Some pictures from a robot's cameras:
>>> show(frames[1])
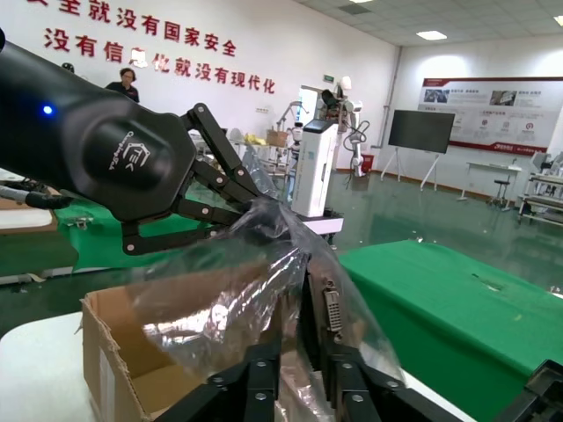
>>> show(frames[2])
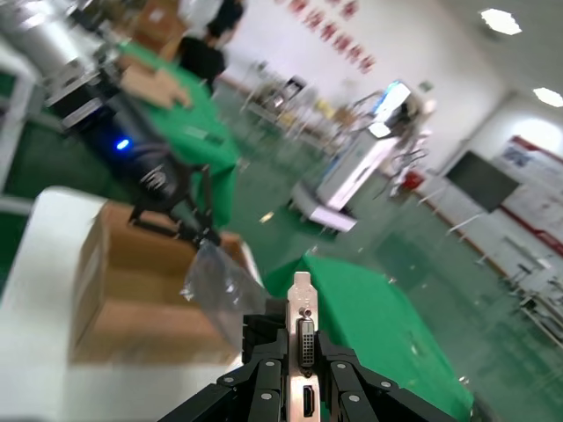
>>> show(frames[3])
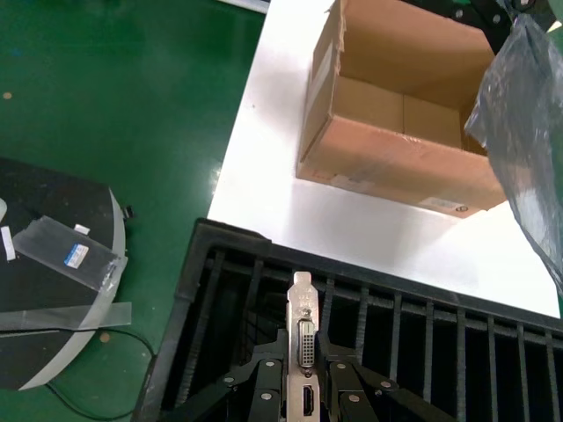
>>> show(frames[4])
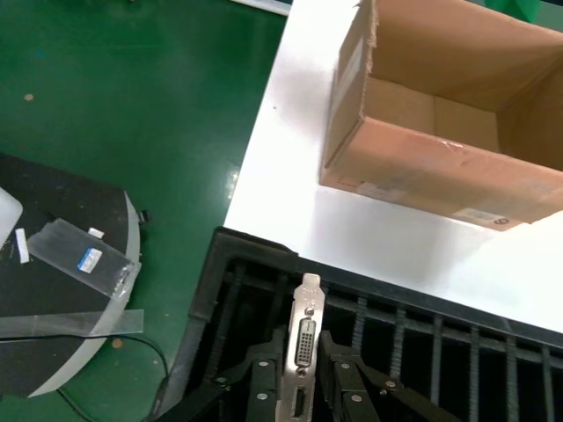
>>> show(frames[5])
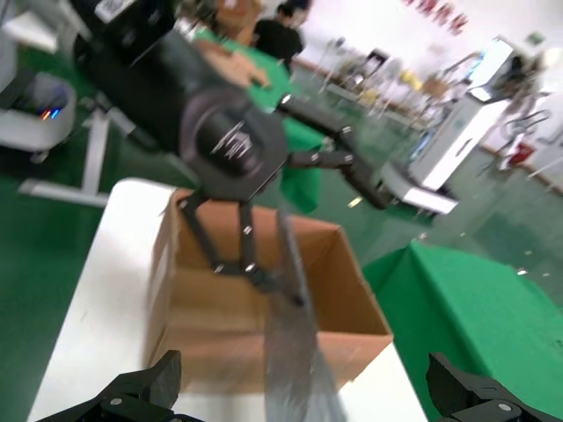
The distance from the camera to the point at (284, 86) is 1.93 meters.
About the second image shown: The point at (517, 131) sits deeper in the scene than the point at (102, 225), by 6.02 meters.
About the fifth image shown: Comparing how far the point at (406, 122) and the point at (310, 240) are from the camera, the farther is the point at (406, 122).
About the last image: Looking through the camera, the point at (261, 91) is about 1.65 meters away.
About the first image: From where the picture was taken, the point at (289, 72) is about 6.59 meters away.
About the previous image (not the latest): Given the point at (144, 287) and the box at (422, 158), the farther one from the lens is the point at (144, 287).
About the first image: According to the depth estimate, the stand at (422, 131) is 6.82 meters from the camera.
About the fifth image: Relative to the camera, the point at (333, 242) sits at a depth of 0.66 meters.
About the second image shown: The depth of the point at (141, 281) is 0.77 meters.
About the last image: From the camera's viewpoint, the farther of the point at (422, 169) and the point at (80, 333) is the point at (422, 169).
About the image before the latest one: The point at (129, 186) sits 1.16 meters from the camera.
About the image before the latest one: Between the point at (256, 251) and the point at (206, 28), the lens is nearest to the point at (256, 251).
